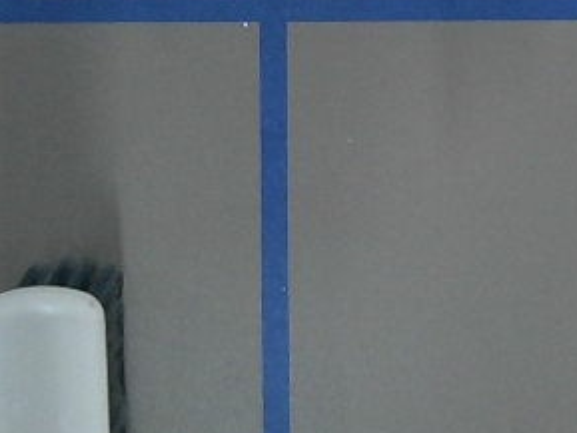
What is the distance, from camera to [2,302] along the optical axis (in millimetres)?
284

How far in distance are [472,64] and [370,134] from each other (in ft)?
0.149

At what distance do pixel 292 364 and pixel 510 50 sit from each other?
141 mm

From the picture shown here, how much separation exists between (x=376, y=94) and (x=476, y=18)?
1.81 inches

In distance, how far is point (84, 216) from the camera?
0.336 meters

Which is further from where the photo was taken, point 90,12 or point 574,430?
point 574,430

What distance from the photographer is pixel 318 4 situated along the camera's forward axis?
33.0 cm

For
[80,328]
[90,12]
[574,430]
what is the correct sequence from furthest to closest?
[574,430] > [90,12] > [80,328]

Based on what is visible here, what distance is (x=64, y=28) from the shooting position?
0.328m

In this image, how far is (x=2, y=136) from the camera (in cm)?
33.2

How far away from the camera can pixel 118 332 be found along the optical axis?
0.338 m

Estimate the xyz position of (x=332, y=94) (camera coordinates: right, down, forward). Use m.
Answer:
(0.016, -0.044, 0.334)

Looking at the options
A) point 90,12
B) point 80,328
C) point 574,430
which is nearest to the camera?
point 80,328

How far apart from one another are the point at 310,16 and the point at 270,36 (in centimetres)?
1.6

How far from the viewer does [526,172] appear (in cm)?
33.9

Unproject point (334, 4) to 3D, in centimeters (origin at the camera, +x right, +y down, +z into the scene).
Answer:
(1.7, -7.7, 33.0)

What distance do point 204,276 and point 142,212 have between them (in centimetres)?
3.2

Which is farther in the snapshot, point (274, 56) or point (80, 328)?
point (274, 56)

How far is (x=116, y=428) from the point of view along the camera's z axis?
343mm

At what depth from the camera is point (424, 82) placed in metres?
0.334

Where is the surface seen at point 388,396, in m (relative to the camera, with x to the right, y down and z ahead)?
(0.037, 0.067, 0.346)

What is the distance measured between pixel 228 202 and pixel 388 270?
0.064 meters

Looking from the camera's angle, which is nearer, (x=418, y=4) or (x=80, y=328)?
(x=80, y=328)
